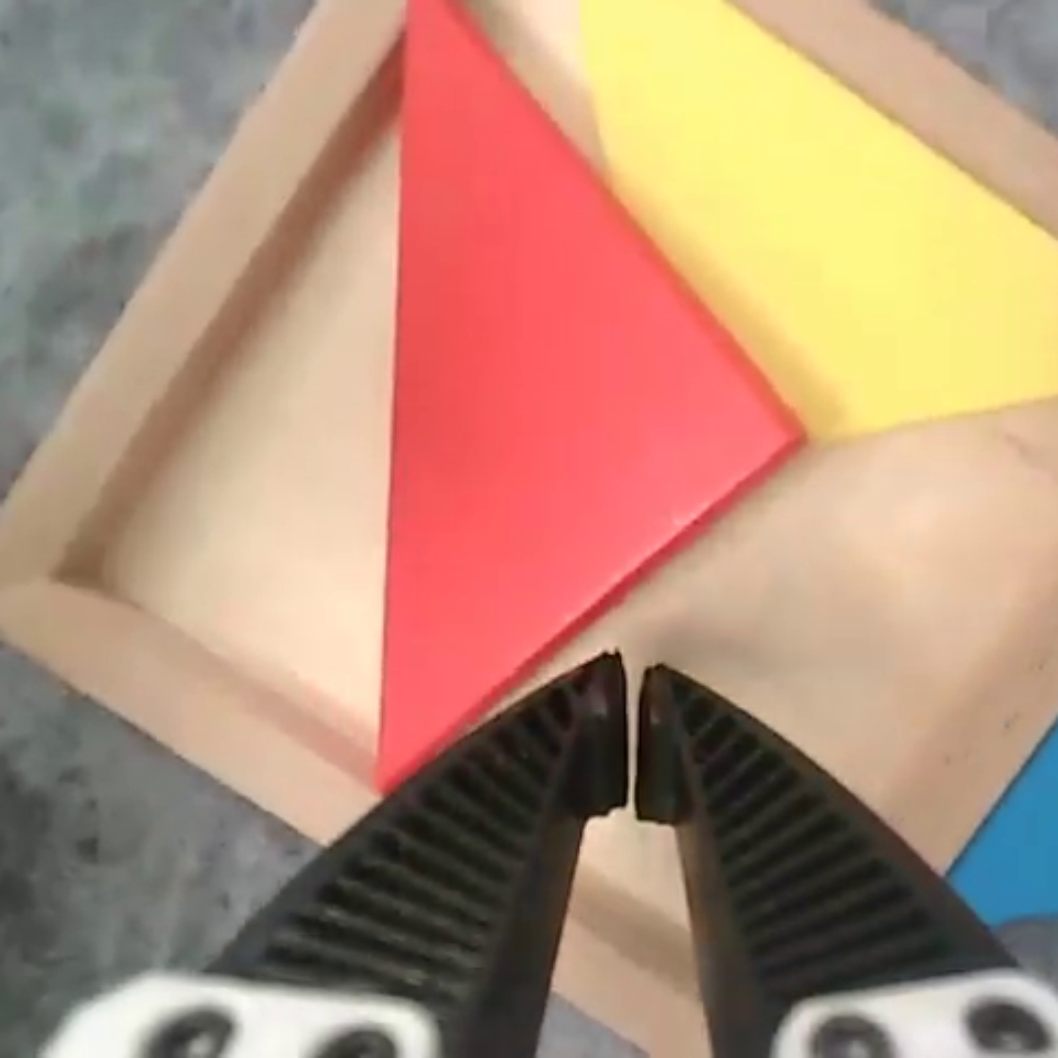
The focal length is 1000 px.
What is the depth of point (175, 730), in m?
0.125
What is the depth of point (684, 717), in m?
0.113
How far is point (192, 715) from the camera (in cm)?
12.6
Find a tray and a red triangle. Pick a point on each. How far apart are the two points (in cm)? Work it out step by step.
Tray: pixel (186, 309), depth ≈ 12.4 cm
Red triangle: pixel (534, 422), depth ≈ 12.3 cm
Difference across the image ≈ 4.5 cm
Depth difference = 12.4 − 12.3 = 0.1 cm
Distance = √(difference across the image² + depth difference²) = √(4.5² + 0.1²) = 4.5 cm
